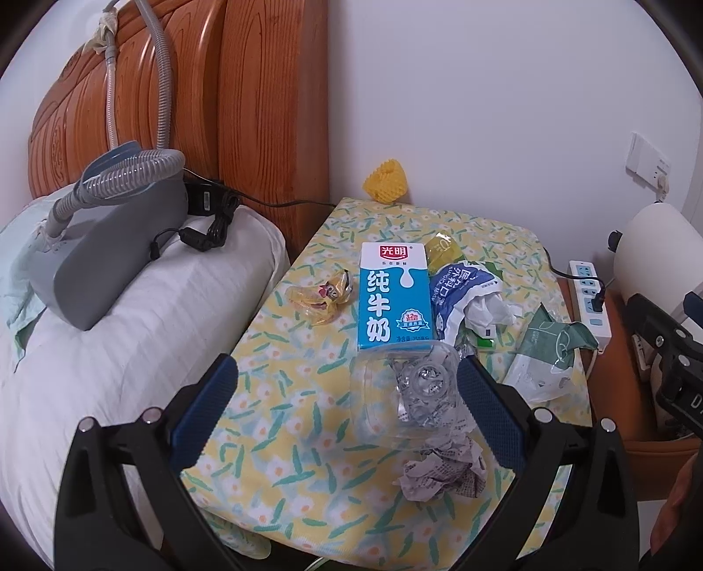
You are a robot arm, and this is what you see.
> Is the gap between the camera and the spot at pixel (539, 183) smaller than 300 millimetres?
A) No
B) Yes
A
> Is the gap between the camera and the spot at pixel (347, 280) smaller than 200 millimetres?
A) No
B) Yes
A
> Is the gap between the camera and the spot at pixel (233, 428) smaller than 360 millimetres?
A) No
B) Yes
B
